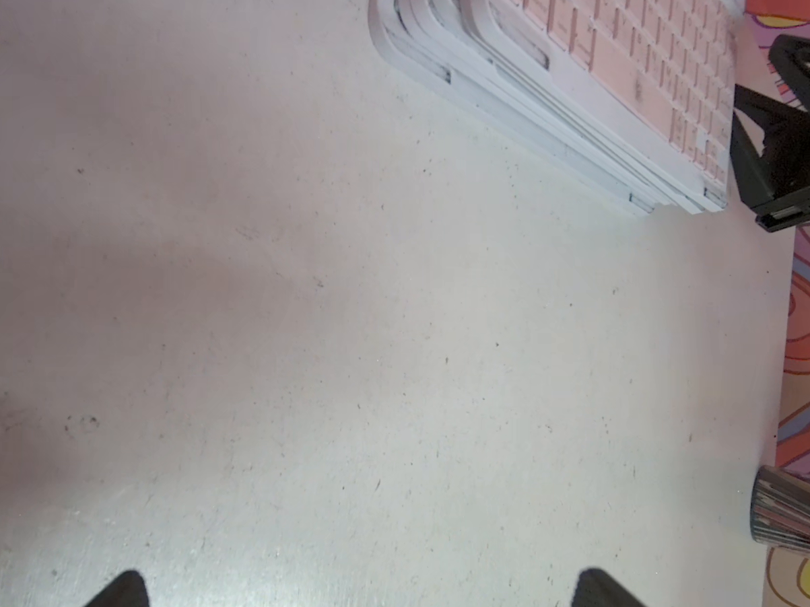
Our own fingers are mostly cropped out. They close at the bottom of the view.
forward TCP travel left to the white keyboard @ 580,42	162 mm
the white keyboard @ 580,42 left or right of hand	right
